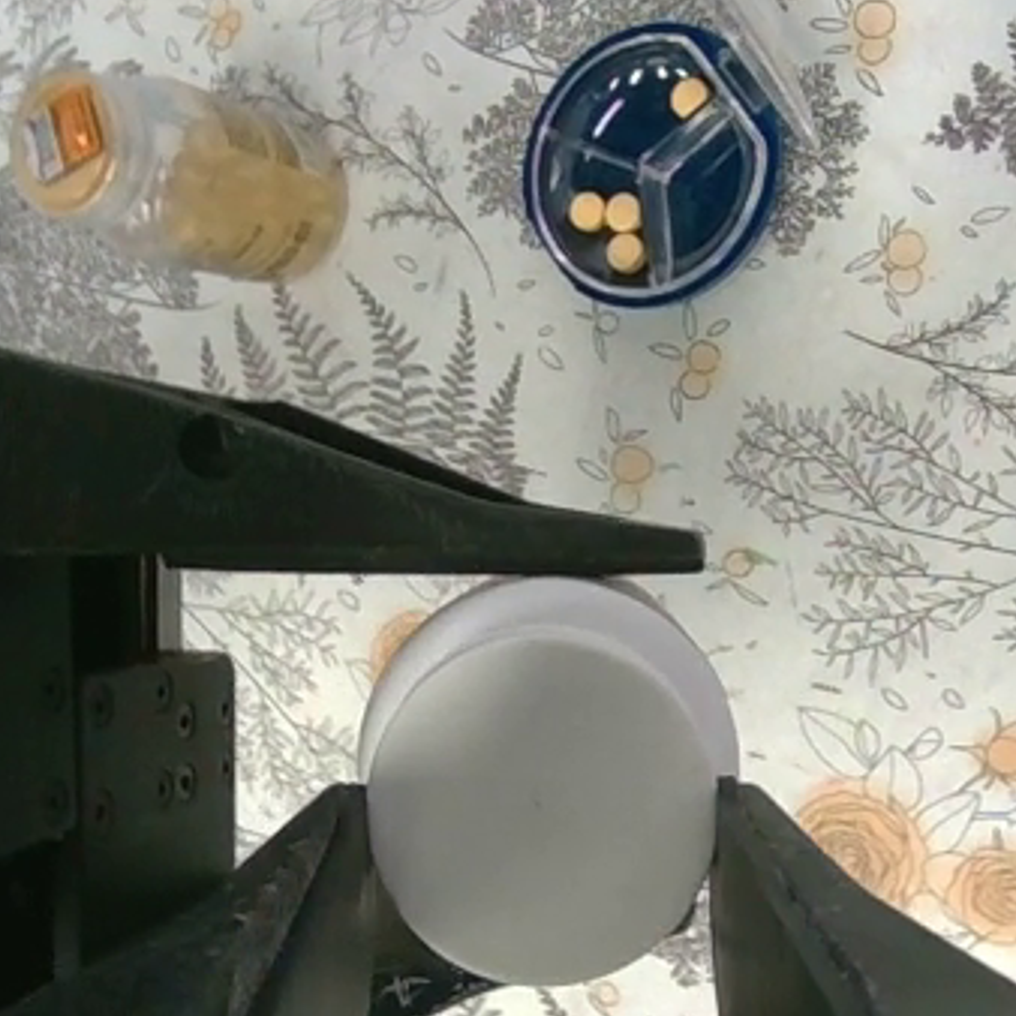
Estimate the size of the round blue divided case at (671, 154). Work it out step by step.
Actual size ≈ 7.2 cm
Opposite edges: (539, 236), (766, 96)
Apparent size = √((766 − 539)² + (236 − 96)²) = 267 px
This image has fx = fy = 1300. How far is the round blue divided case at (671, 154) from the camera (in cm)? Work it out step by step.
Depth = focal length × actual size ÷ apparent size = 1300 × 7.2 ÷ 267 = 35.1 cm
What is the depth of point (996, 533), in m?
0.336
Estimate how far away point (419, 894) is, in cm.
14.3
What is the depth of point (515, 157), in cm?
38.6
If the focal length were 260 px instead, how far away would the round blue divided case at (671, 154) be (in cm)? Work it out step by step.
Depth = focal length × actual size ÷ apparent size = 260 × 7.2 ÷ 267 = 7.0 cm
